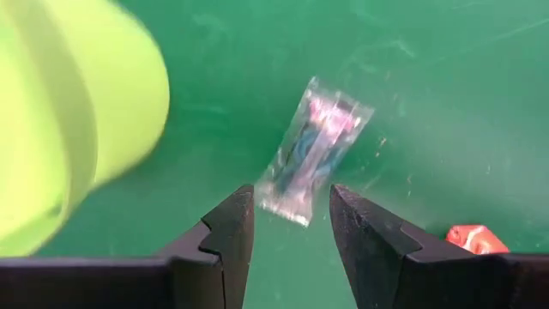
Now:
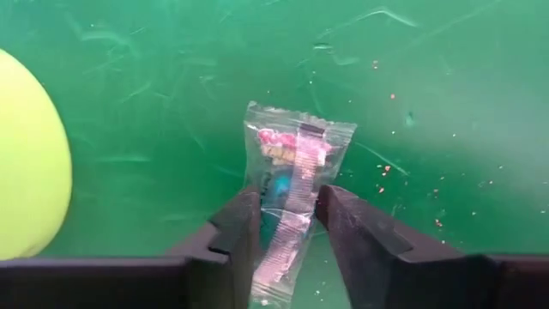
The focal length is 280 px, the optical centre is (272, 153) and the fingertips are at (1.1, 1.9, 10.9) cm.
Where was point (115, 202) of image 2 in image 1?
[193, 140]
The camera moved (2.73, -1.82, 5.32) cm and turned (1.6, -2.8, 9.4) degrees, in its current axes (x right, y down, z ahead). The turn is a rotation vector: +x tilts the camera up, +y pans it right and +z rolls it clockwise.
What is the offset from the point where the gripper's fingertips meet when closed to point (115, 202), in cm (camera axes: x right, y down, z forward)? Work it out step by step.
Match in image 1: (193, 140)
Lens distortion: small
Corrected for the turn = (193, 140) rotated by (-1.6, 2.8, -9.4) degrees = (207, 160)
Shift in x = 207 - 115 = 92 px
Pixels from centre = 207 - 272 = -65 px
Depth = (focal length * move right - pixels from centre * move ahead) / shift = (280 * 2.73 - (-65) * 5.32) / 92 = (764.4 - (-345.8)) / 92 = 1110.2 / 92 = 12.1 cm
Right of the camera = (x - centre x) * depth / focal length = (115 - 272) * 12.1 / 280 = -6.8 cm
Down from the camera = (y - centre y) * depth / focal length = (202 - 153) * 12.1 / 280 = 2.1 cm
Offset = (right, down, depth) - fingertips = (-6.8, 2.1, 12.1) - (1.1, 1.9, 10.9) = (-7.9, 0.2, 1.2) cm
If I closed now, would that point be between the fingertips? no
